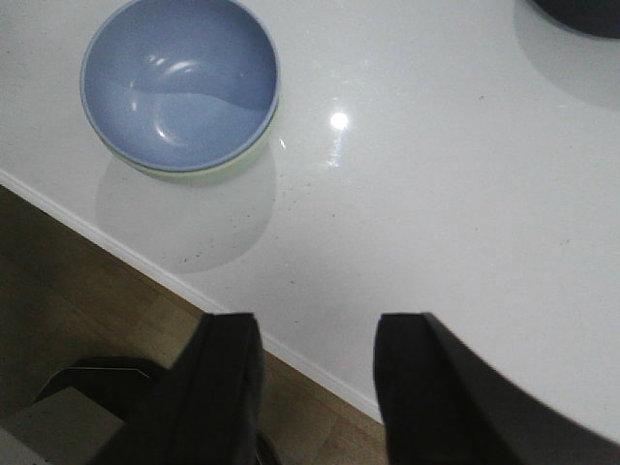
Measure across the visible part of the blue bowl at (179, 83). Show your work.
Physical size ≈ 13.0 cm
Opposite edges: (80, 87), (276, 87)
Apparent size = 276 - 80 = 196 px
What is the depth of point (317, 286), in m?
0.35
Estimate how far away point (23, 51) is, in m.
0.42
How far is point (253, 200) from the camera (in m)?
0.37
